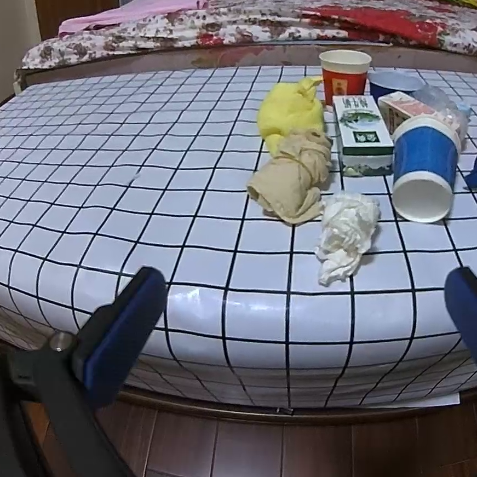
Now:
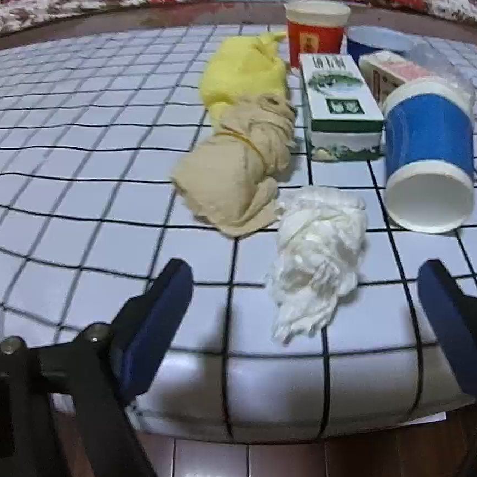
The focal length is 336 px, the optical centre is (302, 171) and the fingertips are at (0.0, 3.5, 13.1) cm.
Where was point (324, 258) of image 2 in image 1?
[350, 228]
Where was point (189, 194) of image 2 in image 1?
[262, 196]
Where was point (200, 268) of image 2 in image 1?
[270, 244]
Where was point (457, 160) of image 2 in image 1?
[439, 171]
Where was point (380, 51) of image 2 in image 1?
[394, 92]
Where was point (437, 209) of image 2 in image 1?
[427, 205]
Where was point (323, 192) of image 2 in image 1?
[351, 195]
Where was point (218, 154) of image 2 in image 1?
[280, 171]
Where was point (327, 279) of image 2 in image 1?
[352, 241]
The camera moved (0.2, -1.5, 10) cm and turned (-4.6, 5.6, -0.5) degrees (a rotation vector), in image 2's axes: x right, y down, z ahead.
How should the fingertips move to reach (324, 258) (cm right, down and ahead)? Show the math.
In image 1: (350, 228)
Lens distortion: small
Without the rotation = (350, 228) rotated by (4.6, -5.6, 0.5) degrees = (316, 200)
Shift in y = 200 - 258 = -58 px
Pixels from centre = 200 - 171 = 29 px
Depth = (focal length * move down - pixels from centre * move ahead) / shift = (336 * (-1.5) - 29 * 10) / (-58) = (-504 - 290) / (-58) = -794 / (-58) = 13.7 cm
Right of the camera = (x - centre x) * depth / focal length = (324 - 302) * 13.7 / 336 = 0.9 cm
Down from the camera = (y - centre y) * depth / focal length = (258 - 171) * 13.7 / 336 = 3.5 cm
Offset = (right, down, depth) - fingertips = (0.9, 3.5, 13.7) - (0.0, 3.5, 13.1) = (0.9, 0.0, 0.6) cm
If I closed now, would that point be between the fingertips? maybe
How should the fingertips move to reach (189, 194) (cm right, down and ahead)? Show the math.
In image 1: (262, 196)
Lens distortion: too large to triangulate
Depth by eye ≈ 18.2 cm
Right of the camera ≈ -6.4 cm
Down from the camera ≈ 1.3 cm
Offset = (right, down, depth) - fingertips = (-6.4, 1.3, 18.2) - (0.0, 3.5, 13.1) = (-6.4, -2.2, 5.1) cm
If I closed now, would that point be between the fingertips? no
